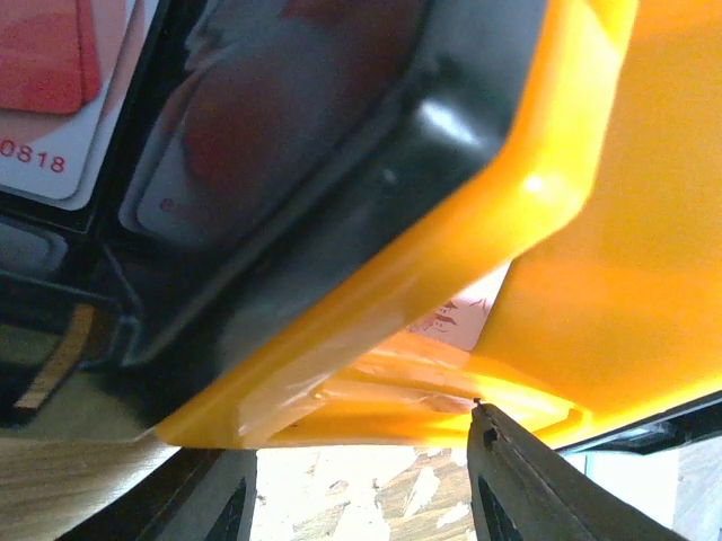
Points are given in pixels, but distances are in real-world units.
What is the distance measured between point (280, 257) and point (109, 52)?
5.2 cm

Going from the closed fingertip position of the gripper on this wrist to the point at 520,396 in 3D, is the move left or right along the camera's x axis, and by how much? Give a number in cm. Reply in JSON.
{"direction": "right", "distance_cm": 4.0}

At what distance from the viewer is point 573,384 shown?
12.4 centimetres

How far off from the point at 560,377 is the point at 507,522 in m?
0.060

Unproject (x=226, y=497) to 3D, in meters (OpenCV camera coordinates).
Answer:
(-0.024, 0.040, 0.078)

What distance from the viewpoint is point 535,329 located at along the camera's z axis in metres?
0.137

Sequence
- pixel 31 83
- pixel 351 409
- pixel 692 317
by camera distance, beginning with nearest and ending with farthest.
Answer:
pixel 31 83 → pixel 351 409 → pixel 692 317

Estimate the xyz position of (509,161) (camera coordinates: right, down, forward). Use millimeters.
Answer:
(14, -10, 40)

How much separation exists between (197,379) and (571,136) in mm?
54

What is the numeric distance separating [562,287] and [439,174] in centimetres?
11.2

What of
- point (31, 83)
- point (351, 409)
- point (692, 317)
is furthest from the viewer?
point (692, 317)

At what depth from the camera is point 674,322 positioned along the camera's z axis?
117 millimetres

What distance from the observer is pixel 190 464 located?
6.8cm

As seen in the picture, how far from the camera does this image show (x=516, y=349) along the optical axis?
138mm

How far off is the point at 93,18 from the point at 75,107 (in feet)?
0.046

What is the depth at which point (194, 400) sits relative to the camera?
6.4 centimetres

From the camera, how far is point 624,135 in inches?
5.30

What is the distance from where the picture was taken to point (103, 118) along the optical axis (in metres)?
0.072

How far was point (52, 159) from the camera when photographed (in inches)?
2.74

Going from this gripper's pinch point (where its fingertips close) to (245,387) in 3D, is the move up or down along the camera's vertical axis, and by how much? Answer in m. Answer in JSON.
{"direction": "up", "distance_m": 0.019}

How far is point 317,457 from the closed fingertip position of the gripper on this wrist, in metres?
0.036

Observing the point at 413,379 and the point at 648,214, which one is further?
the point at 648,214

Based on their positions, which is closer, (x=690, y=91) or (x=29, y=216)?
(x=29, y=216)

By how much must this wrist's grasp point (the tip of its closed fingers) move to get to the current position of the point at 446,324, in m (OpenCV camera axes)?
(0.026, -0.019, 0.043)

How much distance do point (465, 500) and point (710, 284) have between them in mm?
118

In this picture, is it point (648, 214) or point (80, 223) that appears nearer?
point (80, 223)

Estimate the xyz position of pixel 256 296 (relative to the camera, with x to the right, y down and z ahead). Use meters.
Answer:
(-0.012, 0.003, 0.051)
